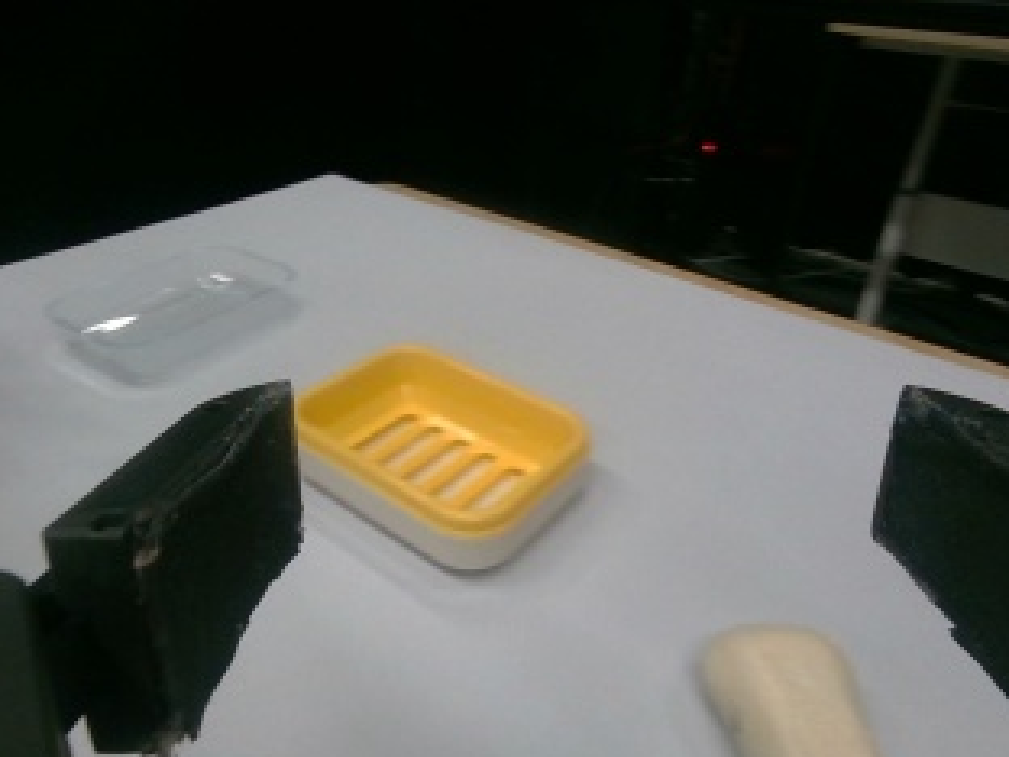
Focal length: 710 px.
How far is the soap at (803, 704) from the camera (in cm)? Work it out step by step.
True size ≈ 4.4 cm
Edges: (727, 733), (854, 685)
Apparent size = sqrt((854 - 727)^2 + (733 - 685)^2) = 136 px
Distance from the camera = focal length * true size / apparent size = 710 * 4.4 / 136 = 23.0 cm
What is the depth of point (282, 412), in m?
0.085
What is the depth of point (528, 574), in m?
0.299
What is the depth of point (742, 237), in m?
2.001
